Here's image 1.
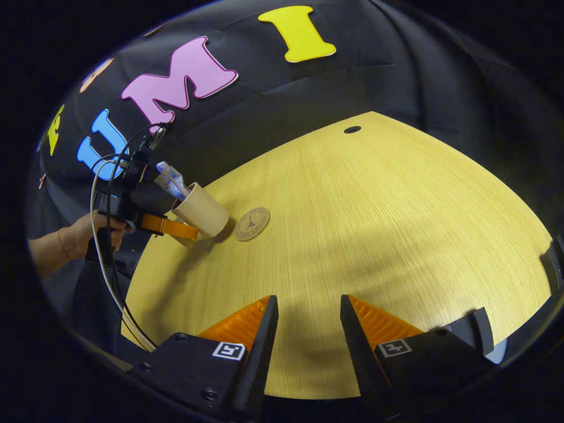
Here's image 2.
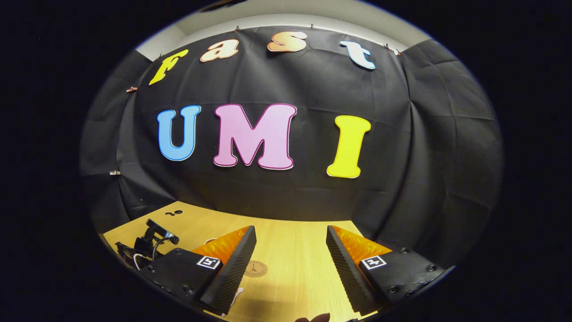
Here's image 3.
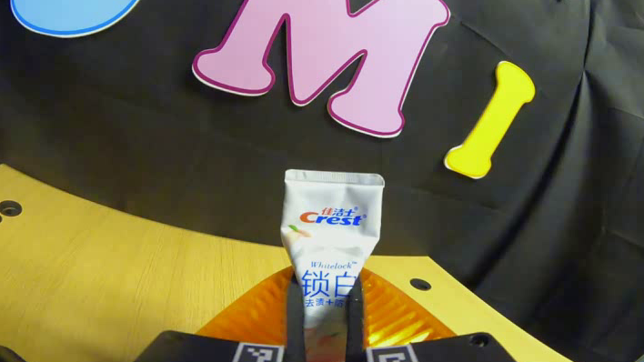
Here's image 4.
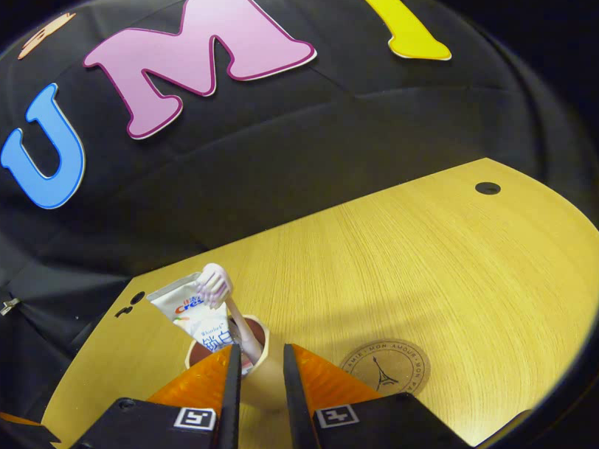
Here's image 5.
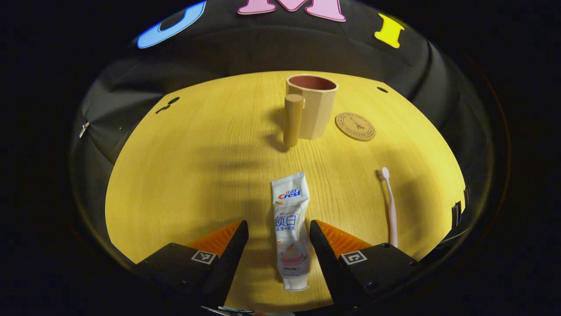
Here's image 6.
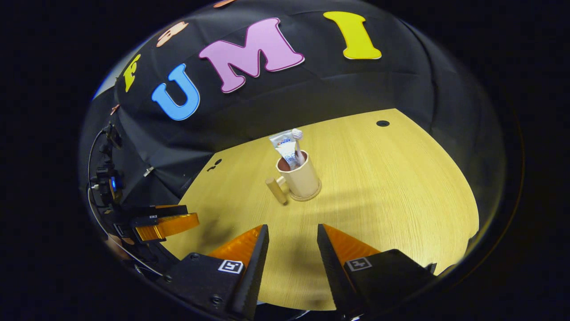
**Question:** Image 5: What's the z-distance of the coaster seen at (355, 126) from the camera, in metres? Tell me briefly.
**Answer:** Looks like 0.252 m.

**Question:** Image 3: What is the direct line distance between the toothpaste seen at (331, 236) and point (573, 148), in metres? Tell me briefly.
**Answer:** It's about 0.892 m.

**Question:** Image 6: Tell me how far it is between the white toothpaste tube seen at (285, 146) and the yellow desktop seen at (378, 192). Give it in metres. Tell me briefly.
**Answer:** I'd say 0.239 m.

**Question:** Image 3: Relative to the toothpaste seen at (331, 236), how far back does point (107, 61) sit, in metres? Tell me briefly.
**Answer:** About 0.160 m further away.

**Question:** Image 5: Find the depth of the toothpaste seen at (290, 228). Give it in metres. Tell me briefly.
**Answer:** Looks like 0.136 m.

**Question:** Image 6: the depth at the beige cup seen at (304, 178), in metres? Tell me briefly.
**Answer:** It's 0.301 m away.

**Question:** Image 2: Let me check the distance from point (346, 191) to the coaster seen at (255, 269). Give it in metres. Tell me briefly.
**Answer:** ~0.530 m

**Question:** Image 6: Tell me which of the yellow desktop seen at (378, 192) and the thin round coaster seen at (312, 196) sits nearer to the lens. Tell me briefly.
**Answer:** The yellow desktop is in front.

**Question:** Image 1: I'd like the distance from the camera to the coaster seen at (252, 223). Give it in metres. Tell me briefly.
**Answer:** Somewhere near 0.382 m.

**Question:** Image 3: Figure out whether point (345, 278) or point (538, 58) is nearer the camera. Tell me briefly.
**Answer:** The nearer one is point (345, 278).

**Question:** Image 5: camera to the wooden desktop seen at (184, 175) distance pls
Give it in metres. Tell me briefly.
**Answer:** Looks like 0.200 m.

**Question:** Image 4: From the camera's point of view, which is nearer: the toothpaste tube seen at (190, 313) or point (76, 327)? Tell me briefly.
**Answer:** Looks like the toothpaste tube seen at (190, 313).

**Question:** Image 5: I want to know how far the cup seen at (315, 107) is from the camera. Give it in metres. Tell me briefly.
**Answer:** It's 0.179 m away.

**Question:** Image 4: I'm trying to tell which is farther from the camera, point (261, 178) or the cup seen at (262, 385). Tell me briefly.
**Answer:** It would be point (261, 178).

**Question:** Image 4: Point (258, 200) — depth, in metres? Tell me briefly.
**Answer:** Close to 0.451 m.

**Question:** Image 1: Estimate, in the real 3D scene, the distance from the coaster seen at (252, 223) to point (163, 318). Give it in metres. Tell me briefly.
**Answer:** Looks like 0.353 m.

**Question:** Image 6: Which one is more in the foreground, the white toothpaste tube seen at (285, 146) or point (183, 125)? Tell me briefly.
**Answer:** It's the white toothpaste tube seen at (285, 146).

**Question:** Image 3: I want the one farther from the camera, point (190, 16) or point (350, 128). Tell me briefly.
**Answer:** Point (350, 128), by depth.

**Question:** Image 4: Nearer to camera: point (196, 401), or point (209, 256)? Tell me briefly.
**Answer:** I'd say point (196, 401).

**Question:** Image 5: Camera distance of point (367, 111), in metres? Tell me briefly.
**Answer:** I'd say 0.292 m.

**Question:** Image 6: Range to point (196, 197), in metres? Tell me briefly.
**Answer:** I'd say 0.572 m.

